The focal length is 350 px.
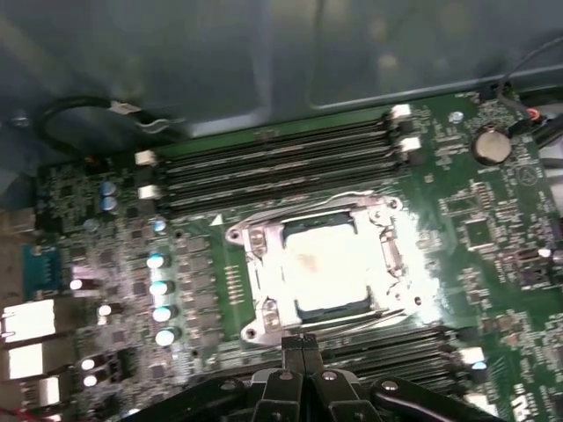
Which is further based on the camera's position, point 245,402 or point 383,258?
point 383,258

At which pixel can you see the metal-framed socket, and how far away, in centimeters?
(254,246), 19.6 centimeters

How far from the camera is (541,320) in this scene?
0.192 metres

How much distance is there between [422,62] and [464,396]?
17.2cm

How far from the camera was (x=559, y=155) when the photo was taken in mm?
226

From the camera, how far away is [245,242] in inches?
7.79

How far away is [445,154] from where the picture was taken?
21.1 centimetres

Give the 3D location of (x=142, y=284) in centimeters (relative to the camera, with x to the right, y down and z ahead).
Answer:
(-7.7, 3.9, 19.6)

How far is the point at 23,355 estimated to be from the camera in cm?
16.3

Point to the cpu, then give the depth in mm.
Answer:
(331, 264), 191 mm

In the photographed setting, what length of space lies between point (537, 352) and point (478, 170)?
0.350 feet

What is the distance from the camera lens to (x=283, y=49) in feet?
0.495

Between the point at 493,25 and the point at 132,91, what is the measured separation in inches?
6.80

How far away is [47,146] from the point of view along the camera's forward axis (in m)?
0.178

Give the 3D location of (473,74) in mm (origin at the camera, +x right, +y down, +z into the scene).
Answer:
(115, -83, 204)

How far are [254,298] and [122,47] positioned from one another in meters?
0.134

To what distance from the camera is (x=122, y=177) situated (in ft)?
0.686

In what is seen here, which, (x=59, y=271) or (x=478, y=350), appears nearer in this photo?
(x=478, y=350)

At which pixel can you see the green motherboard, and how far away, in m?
[493,201], 0.205 m

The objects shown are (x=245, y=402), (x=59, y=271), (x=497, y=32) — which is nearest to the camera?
(x=245, y=402)
